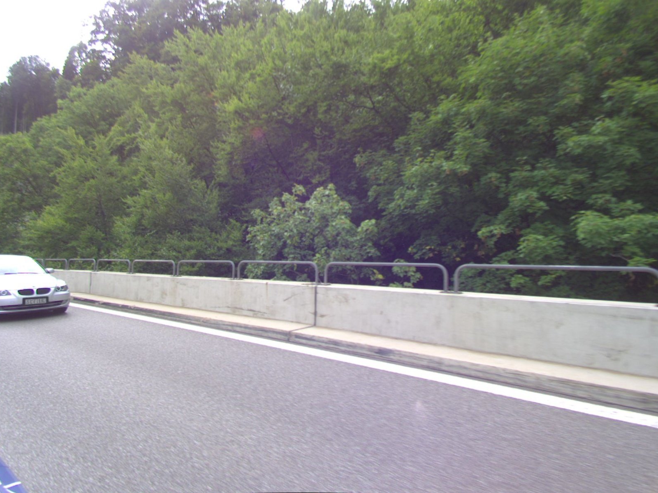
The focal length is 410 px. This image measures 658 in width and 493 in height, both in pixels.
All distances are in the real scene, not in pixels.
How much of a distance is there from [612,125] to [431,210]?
3163 millimetres

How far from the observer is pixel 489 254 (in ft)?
36.6

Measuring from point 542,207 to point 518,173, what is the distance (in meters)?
0.82

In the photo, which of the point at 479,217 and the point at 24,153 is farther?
the point at 24,153

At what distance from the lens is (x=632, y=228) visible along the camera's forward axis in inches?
247

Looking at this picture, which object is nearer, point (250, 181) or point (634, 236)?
point (634, 236)

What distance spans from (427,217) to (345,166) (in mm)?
5912

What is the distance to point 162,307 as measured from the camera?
979cm

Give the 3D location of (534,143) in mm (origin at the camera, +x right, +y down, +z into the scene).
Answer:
(4518, -2205, 9347)

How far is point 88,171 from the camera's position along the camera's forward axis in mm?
22831

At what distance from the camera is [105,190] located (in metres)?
23.6

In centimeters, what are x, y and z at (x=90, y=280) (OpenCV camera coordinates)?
(-773, 108, 1285)

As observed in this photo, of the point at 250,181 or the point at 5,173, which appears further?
the point at 5,173

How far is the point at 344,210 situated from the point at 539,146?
15.8 feet

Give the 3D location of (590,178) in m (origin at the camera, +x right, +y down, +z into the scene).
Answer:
(4.49, -1.14, 7.35)

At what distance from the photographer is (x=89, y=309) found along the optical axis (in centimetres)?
1056

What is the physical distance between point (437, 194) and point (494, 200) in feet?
6.75

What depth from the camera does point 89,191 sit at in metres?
22.1

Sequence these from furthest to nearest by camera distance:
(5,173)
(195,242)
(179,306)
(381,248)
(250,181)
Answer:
1. (5,173)
2. (250,181)
3. (195,242)
4. (381,248)
5. (179,306)

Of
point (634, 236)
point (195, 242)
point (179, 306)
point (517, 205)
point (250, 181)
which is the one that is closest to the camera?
point (634, 236)

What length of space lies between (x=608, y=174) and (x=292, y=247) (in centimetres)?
762

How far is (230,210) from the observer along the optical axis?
1724 centimetres

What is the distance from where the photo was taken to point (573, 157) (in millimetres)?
9191
